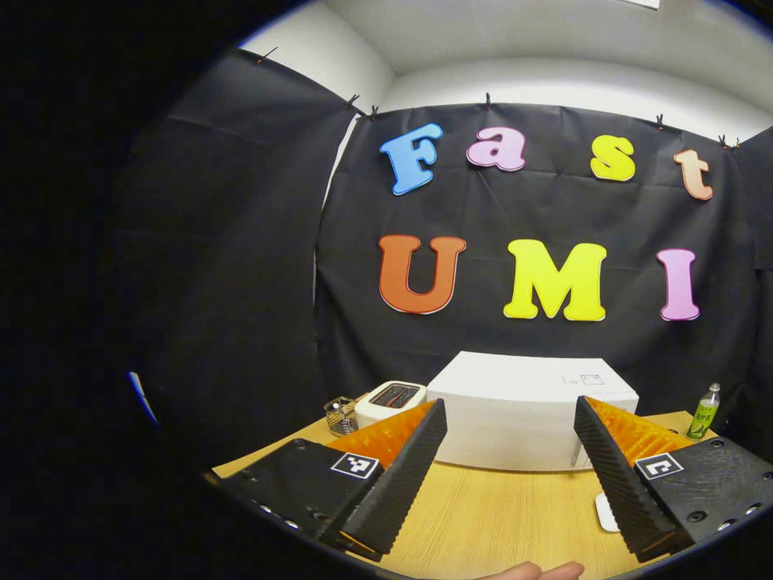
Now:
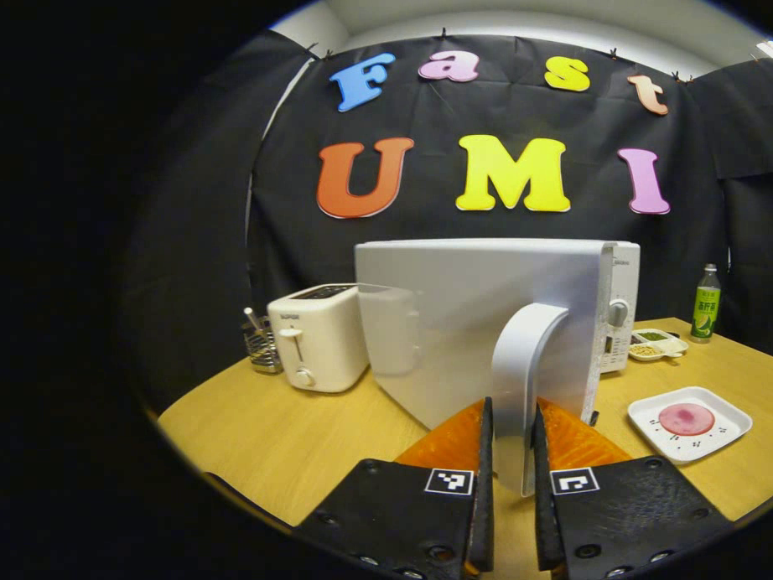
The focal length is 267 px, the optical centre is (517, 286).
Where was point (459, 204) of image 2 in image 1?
[506, 312]
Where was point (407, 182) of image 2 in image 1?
[460, 285]
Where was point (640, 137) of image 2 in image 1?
[682, 231]
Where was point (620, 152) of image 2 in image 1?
[659, 255]
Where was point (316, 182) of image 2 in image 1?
[378, 272]
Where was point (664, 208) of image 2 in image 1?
[693, 313]
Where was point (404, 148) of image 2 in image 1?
[457, 250]
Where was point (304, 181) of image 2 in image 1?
[366, 268]
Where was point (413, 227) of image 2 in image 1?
[467, 330]
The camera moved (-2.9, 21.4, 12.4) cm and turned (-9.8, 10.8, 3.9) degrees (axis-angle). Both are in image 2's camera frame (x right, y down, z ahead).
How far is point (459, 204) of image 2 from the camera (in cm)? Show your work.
Same point in image 1: (506, 312)
Lens distortion: too large to triangulate
Estimated depth ≈ 72.3 cm
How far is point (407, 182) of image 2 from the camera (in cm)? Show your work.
Same point in image 1: (460, 285)
Lens distortion: too large to triangulate
Estimated depth ≈ 67.7 cm
